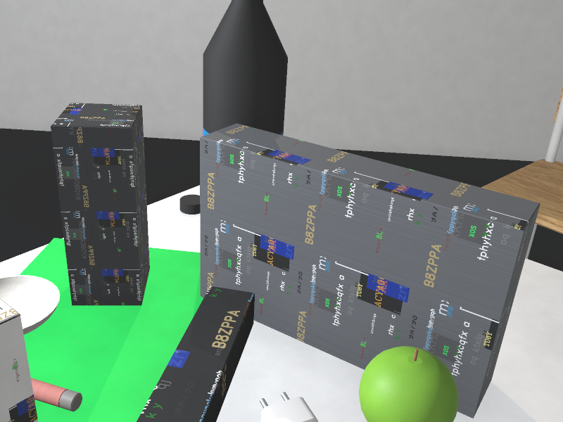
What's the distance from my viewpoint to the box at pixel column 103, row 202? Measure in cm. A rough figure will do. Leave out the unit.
55

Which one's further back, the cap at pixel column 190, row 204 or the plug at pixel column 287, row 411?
cap

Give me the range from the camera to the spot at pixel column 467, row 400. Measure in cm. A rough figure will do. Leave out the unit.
48

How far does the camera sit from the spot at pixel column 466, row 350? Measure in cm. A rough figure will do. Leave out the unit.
47

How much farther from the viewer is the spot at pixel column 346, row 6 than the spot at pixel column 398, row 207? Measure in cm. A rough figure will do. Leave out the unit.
235

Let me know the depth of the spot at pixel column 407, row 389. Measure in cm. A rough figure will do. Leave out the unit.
43

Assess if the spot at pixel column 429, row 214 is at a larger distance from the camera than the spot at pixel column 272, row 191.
no

